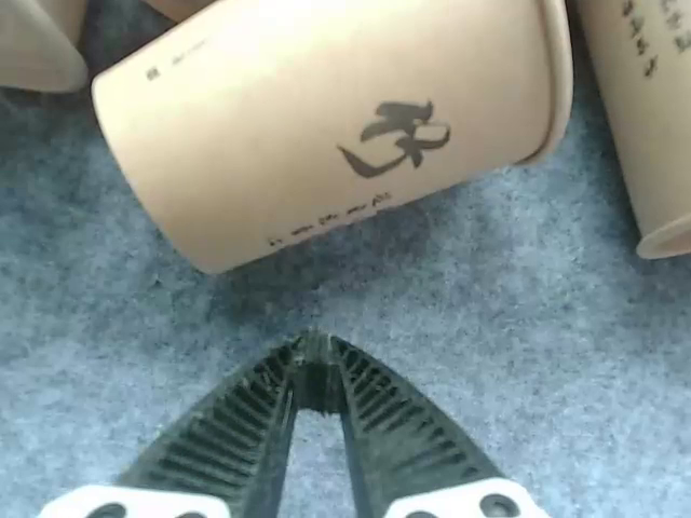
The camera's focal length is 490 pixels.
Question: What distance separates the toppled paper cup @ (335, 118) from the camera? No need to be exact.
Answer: 90 mm.

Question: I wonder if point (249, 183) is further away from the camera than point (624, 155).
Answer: No.

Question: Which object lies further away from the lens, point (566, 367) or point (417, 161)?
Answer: Point (566, 367).

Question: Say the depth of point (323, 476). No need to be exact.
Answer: 144 mm.

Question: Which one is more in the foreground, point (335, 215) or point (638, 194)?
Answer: Point (335, 215).

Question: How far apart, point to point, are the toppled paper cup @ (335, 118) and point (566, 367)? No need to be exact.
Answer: 112 mm.

